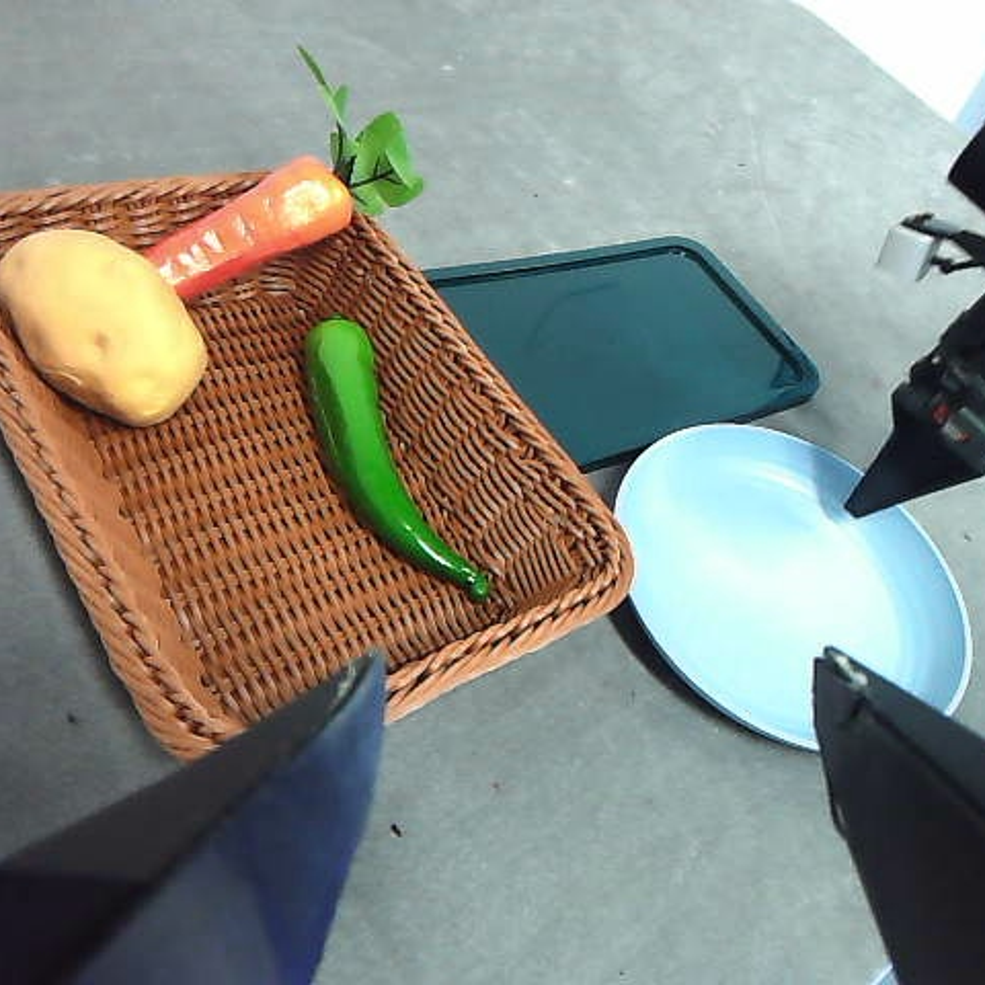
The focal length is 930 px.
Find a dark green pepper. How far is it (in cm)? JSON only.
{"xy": [366, 444], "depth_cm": 41.2}
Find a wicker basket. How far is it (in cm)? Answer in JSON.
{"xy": [115, 596], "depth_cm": 30.5}
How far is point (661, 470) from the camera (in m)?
0.495
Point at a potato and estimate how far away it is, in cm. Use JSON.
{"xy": [97, 321], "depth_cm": 36.8}
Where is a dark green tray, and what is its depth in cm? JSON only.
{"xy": [616, 337], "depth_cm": 57.5}
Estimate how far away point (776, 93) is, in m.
0.903
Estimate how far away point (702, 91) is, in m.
0.847
